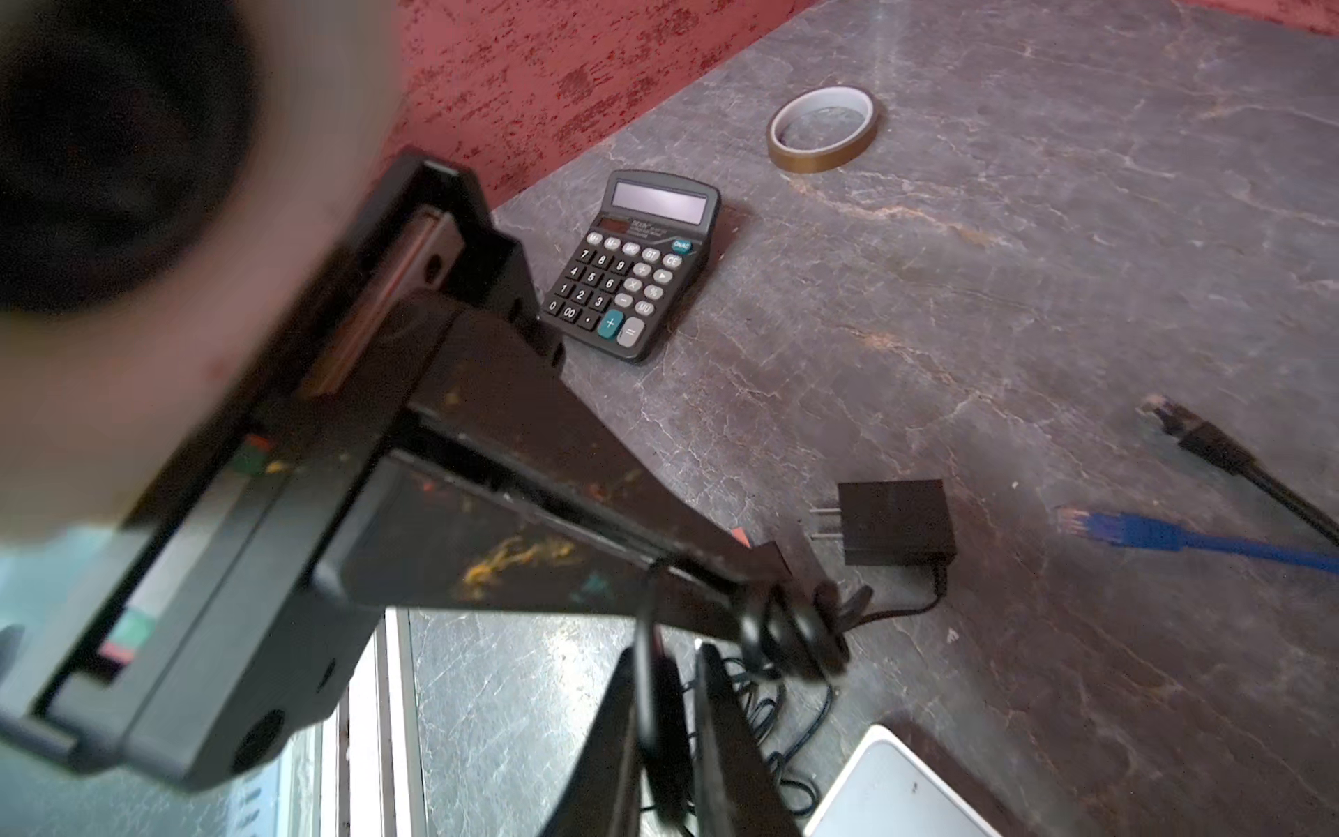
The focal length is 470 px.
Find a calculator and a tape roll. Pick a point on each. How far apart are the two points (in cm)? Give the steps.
Calculator: pixel (639, 259), depth ≈ 38.4 cm
Tape roll: pixel (802, 161), depth ≈ 39.8 cm
Offset in the image plane ≈ 16.0 cm
Depth offset = 39.8 - 38.4 = 1.4 cm
Straight-line distance = √(offset in the image plane² + depth offset²) = √(16.0² + 1.4²) = 16.1 cm
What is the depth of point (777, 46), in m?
0.515
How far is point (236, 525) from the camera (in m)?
0.066
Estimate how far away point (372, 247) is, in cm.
8.8
